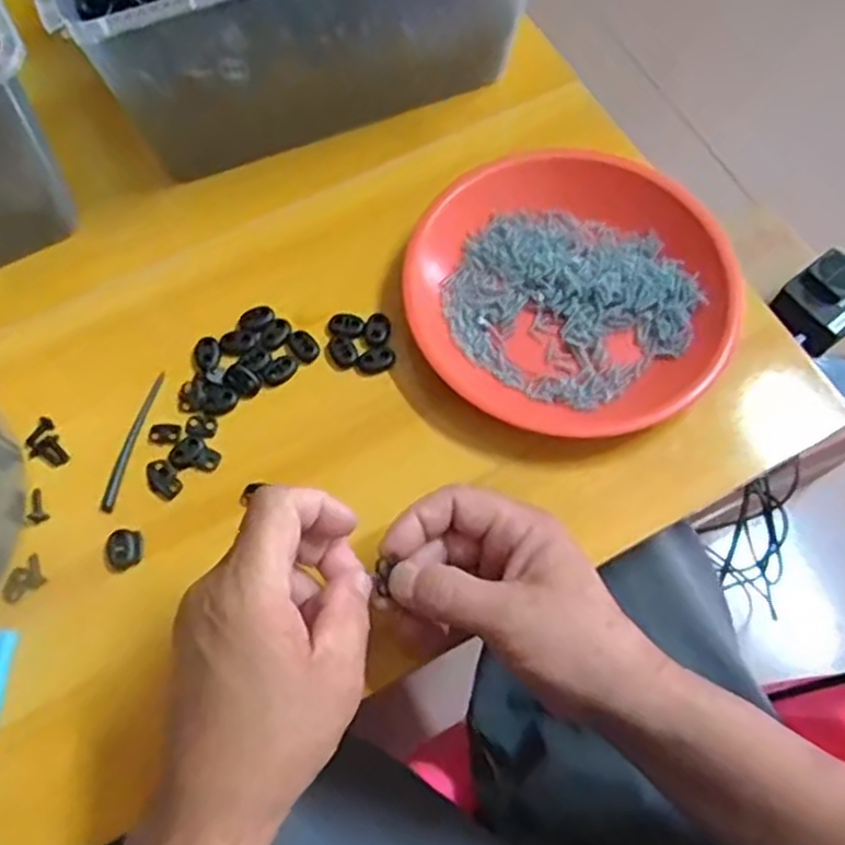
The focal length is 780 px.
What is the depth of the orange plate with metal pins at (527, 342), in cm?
47.0
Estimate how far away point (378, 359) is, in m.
0.469
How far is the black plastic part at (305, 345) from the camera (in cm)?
47.3
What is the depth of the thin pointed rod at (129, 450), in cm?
45.6
